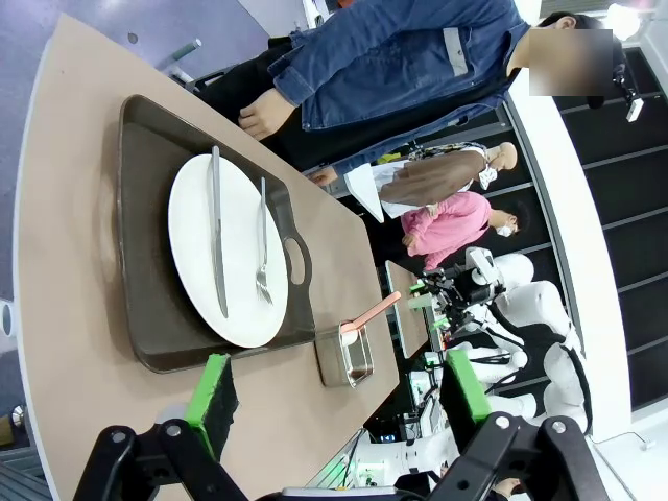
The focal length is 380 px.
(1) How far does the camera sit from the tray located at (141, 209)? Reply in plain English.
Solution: The tray located at (141, 209) sits 35.7 cm from the camera.
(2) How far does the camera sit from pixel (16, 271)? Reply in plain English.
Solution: Pixel (16, 271) sits 21.1 cm from the camera.
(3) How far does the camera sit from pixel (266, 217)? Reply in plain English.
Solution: Pixel (266, 217) sits 58.2 cm from the camera.
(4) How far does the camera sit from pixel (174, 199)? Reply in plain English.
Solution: Pixel (174, 199) sits 38.1 cm from the camera.
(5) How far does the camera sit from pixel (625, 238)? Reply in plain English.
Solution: Pixel (625, 238) sits 345.8 cm from the camera.
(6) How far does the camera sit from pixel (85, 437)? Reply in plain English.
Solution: Pixel (85, 437) sits 22.7 cm from the camera.
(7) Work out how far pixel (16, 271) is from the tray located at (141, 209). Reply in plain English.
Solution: The estimated distance from the tray located at (141, 209) to pixel (16, 271) is 16.2 cm.
